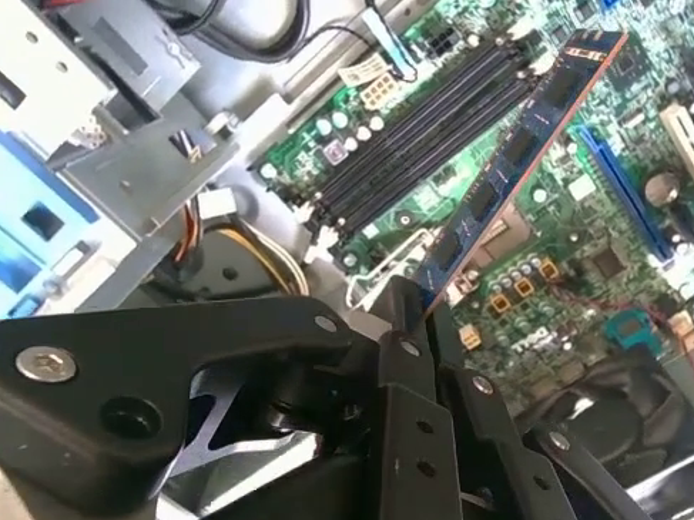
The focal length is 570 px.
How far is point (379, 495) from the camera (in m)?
0.073
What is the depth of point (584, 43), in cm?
14.2
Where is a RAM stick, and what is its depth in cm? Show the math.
Pixel: (587, 53)
Opposite edges: (420, 287), (604, 31)
Apparent size = sqrt((604 - 420)^2 + (287 - 31)^2) = 315 px
Physical size ≈ 7.9 cm
Distance = focal length * physical size / apparent size = 570 * 7.9 / 315 = 14.3 cm
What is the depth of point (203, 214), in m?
0.312
